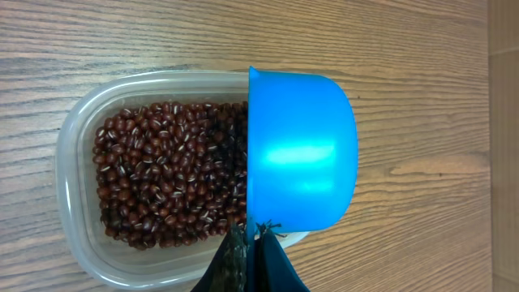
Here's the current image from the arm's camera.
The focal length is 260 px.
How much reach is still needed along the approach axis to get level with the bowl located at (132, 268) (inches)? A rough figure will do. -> roughly 1 inch
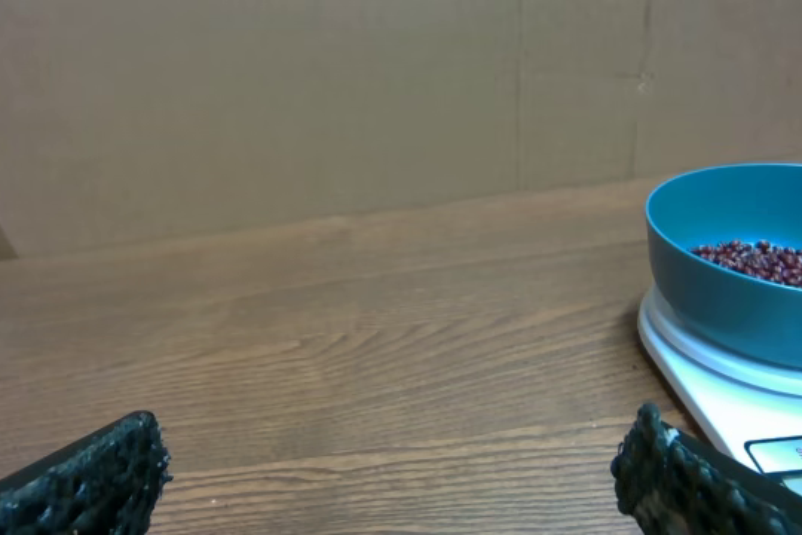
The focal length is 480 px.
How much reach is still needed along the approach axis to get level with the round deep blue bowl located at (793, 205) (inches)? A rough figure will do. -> roughly 10 inches
